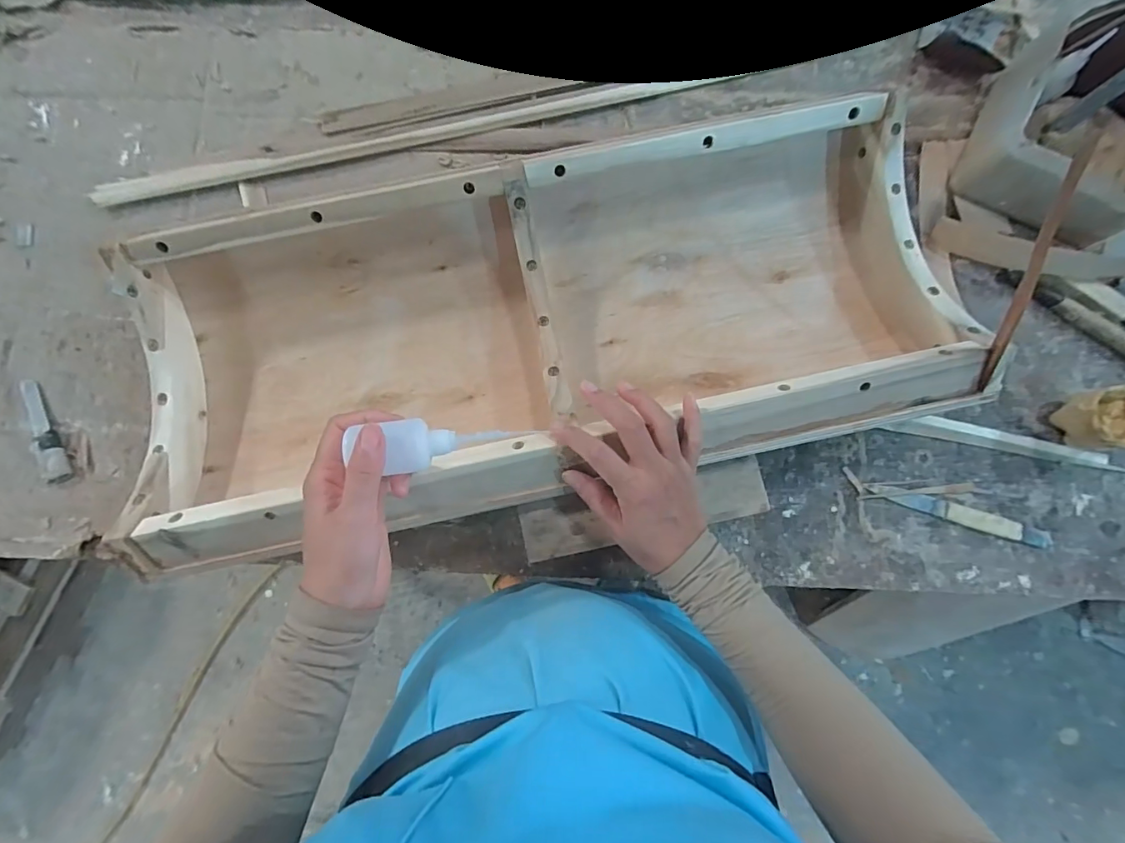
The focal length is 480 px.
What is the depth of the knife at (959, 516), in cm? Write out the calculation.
Edges: (882, 492), (1052, 544)
Actual size across the line of sight ≈ 16.9 cm
Apparent size = √((1052 − 882)² + (544 − 492)²) = 178 px
Distance from the camera = focal length × actual size / apparent size = 480 × 16.9 / 178 = 45.6 cm
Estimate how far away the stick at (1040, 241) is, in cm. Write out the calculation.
Edges: (1097, 119), (980, 392)
Actual size across the line of sight ≈ 20.6 cm
Apparent size = √((1097 − 980)² + (392 − 119)²) = 297 px
Distance from the camera = focal length × actual size / apparent size = 480 × 20.6 / 297 = 33.3 cm
